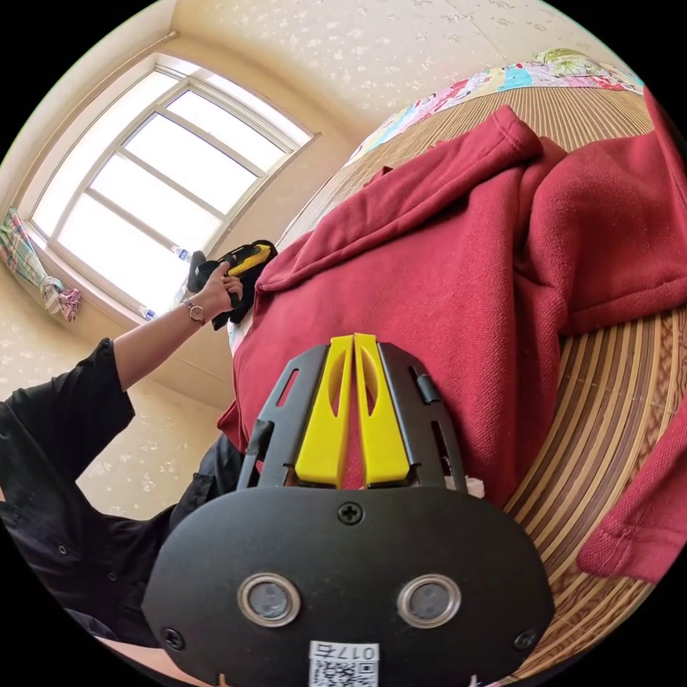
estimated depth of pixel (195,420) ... 135 centimeters
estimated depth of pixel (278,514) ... 4 centimeters
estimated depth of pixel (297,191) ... 149 centimeters
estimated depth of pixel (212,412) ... 159 centimeters
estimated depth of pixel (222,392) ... 168 centimeters
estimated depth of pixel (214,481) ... 37 centimeters
